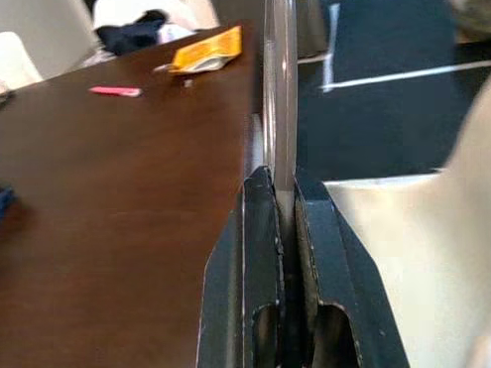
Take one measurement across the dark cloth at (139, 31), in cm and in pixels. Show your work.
Actual size ≈ 18.3 cm
Edge pixels: (103, 43), (165, 23)
Size in pixels = √((165 - 103)² + (43 - 23)²) = 65 px
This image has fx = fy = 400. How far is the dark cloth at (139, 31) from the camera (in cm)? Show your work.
Depth = focal length × actual size / size in pixels = 400 × 18.3 / 65 = 112.6 cm
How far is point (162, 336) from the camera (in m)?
0.277
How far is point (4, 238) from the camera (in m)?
0.433
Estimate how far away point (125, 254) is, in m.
0.357
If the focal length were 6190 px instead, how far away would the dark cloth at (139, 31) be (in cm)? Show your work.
Depth = focal length × actual size / size in pixels = 6190 × 18.3 / 65 = 1742.7 cm
